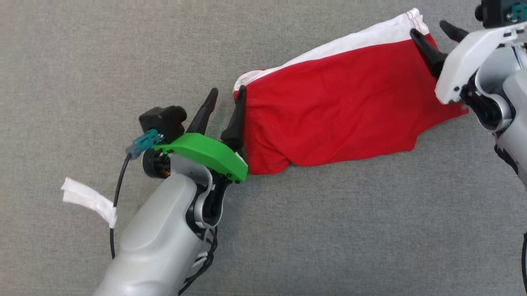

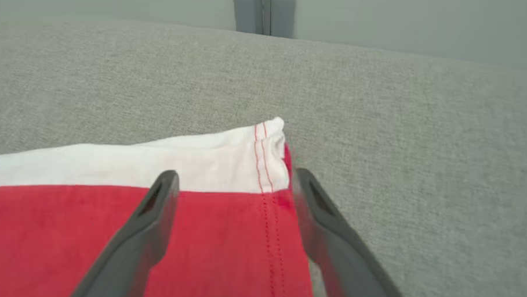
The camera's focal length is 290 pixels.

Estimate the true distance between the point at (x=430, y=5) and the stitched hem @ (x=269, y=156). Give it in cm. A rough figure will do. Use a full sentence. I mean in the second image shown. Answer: As the crow flies, the point at (x=430, y=5) to the stitched hem @ (x=269, y=156) is 42 cm.
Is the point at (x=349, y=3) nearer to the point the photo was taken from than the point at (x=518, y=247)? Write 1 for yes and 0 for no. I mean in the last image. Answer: 0
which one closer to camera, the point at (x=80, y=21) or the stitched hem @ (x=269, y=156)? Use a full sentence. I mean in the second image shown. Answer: Of the point at (x=80, y=21) and the stitched hem @ (x=269, y=156), the one in front from the camera's view is the stitched hem @ (x=269, y=156).
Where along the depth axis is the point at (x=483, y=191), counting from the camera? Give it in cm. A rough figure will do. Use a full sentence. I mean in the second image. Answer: The point at (x=483, y=191) has a depth from the camera of 16 cm.
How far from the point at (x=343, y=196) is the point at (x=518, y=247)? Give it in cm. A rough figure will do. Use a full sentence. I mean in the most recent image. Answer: The real-world distance between the point at (x=518, y=247) and the point at (x=343, y=196) is approximately 8 cm.
